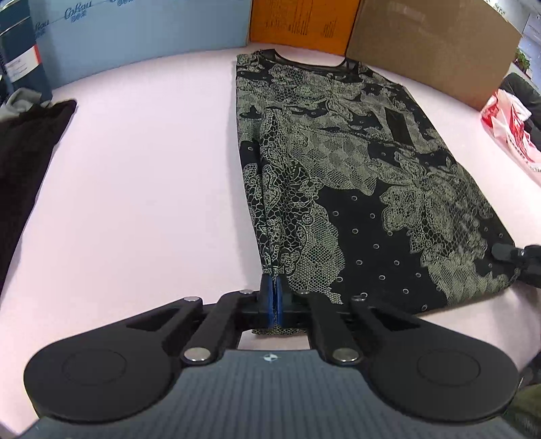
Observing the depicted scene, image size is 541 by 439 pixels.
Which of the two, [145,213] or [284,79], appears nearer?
[145,213]

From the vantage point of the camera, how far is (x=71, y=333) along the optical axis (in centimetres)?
13.8

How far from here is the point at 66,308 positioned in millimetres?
147

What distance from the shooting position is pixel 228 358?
0.061 metres

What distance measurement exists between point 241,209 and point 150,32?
0.362 metres

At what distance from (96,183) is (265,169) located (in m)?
0.173

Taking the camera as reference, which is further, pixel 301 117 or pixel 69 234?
pixel 301 117

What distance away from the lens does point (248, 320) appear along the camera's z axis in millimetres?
98

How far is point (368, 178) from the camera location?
0.237 meters

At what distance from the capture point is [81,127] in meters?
0.258

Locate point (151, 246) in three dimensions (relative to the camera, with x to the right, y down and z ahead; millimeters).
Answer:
(-95, 17, 186)

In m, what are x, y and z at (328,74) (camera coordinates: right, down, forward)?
(0.097, -0.252, 0.362)

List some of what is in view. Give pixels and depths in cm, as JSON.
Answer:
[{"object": "pink table", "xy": [141, 189], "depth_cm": 21.2}, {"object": "blue box", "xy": [134, 30], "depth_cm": 27.8}, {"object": "orange box", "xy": [300, 23], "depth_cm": 36.2}, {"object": "brown cardboard box", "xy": [433, 47], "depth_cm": 33.2}]

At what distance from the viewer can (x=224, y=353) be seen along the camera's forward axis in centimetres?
6.4

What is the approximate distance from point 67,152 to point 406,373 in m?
0.365

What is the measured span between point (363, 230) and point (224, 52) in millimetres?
402

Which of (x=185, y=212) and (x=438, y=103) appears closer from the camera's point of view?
(x=185, y=212)

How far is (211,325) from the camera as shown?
0.076 meters
